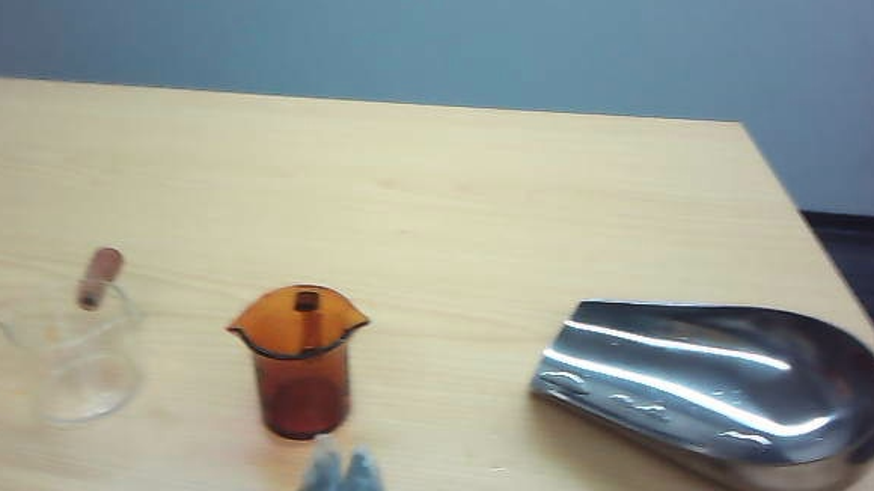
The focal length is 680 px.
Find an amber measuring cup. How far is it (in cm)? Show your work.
Position in the image: (299, 326)
Edge pixels: (283, 288), (337, 424)
Apparent size = √((337 - 283)² + (424 - 288)²) = 146 px
Actual size ≈ 7.8 cm
Distance from the camera = focal length · actual size / apparent size = 680 · 7.8 / 146 = 36.3 cm
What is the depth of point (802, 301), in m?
0.464
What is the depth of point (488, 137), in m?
0.694
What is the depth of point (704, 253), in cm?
51.4
